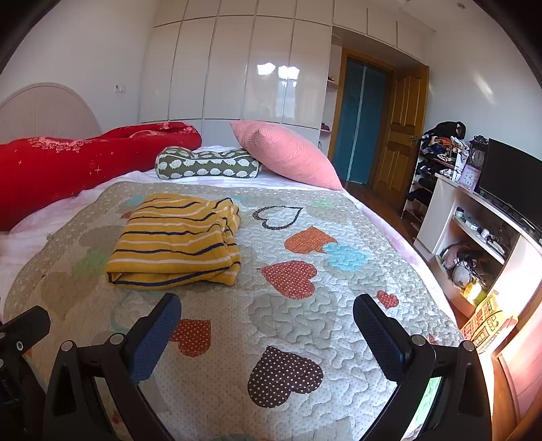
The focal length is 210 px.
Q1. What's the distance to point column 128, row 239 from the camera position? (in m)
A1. Approx. 0.266 m.

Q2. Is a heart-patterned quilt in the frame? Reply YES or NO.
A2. YES.

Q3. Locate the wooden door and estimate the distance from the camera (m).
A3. column 400, row 135, 2.164 m

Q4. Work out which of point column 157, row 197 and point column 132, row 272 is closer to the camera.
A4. Point column 132, row 272.

